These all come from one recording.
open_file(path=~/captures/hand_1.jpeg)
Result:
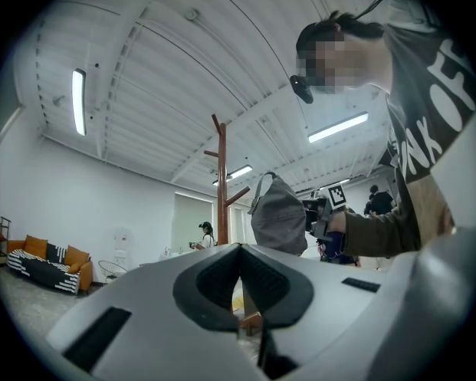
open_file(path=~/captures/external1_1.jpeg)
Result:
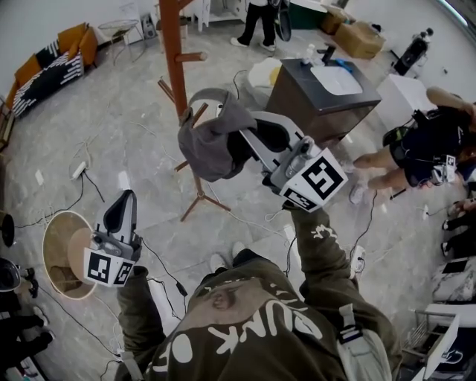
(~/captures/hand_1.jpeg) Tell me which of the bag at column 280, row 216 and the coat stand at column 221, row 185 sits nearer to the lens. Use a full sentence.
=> Looking at the bag at column 280, row 216 and the coat stand at column 221, row 185, what sits nearer the lens is the bag.
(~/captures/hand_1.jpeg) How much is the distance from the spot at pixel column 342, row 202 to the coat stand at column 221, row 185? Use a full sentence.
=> Measured in 3D, the distance from the spot at pixel column 342, row 202 to the coat stand at column 221, row 185 is 39 cm.
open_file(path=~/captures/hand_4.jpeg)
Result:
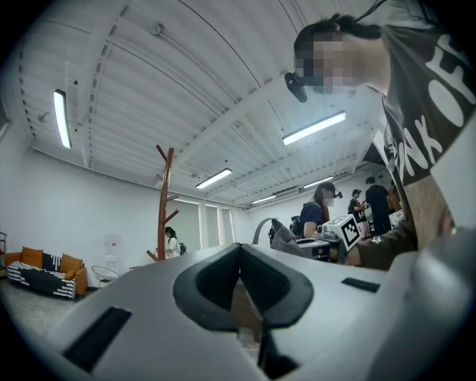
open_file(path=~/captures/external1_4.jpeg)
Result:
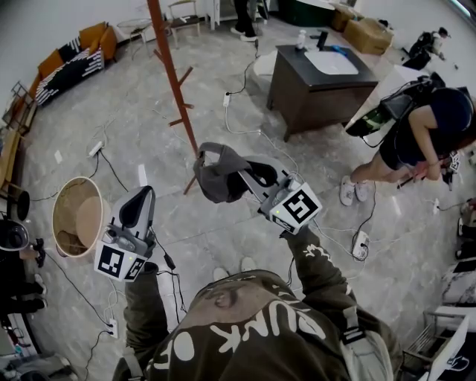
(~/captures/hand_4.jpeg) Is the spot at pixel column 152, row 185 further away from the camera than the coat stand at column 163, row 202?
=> yes
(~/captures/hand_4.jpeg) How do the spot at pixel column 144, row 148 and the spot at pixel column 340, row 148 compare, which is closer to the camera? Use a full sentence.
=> From the camera's viewpoint, the closer of the spot at pixel column 144, row 148 and the spot at pixel column 340, row 148 is the spot at pixel column 144, row 148.
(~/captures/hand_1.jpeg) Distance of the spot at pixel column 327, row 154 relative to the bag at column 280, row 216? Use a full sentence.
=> Between the bag at column 280, row 216 and the spot at pixel column 327, row 154, the distance is 319 cm.
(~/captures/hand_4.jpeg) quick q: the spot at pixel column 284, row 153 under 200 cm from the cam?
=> no
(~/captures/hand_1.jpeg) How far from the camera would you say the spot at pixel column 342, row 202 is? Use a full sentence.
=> The spot at pixel column 342, row 202 has a depth from the camera of 26 cm.
